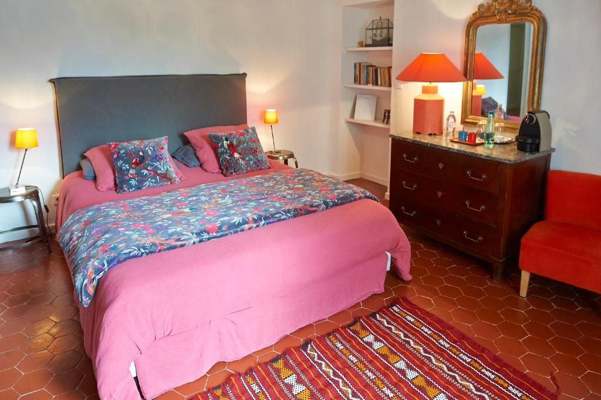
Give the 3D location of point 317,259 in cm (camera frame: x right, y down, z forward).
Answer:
(10, 35, 277)

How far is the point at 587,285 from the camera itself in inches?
111

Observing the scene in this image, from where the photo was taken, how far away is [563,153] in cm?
342

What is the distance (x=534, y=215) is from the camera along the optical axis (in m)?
3.48

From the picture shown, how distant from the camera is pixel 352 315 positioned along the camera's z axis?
3010mm

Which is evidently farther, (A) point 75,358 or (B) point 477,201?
(B) point 477,201

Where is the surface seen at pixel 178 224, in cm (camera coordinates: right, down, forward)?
(-72, 14, 280)

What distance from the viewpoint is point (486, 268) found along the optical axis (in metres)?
3.59

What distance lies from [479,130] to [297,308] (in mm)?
2112

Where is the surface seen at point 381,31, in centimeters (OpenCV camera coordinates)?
(87, -180, 511)

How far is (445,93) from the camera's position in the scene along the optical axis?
165 inches

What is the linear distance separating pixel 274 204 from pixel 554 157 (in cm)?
208

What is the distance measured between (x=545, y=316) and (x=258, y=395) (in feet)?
6.08

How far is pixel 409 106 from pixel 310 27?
1.55 metres

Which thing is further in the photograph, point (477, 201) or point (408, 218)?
point (408, 218)

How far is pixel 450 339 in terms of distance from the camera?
8.98 ft

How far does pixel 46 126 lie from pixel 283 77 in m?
2.44

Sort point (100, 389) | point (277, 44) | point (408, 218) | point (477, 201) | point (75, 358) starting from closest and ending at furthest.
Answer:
point (100, 389), point (75, 358), point (477, 201), point (408, 218), point (277, 44)

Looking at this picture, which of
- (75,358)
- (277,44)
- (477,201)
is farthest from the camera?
(277,44)

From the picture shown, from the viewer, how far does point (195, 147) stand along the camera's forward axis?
443 centimetres

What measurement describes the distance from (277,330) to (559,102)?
99.4 inches

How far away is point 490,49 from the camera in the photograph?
3738mm

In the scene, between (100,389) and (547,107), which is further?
(547,107)
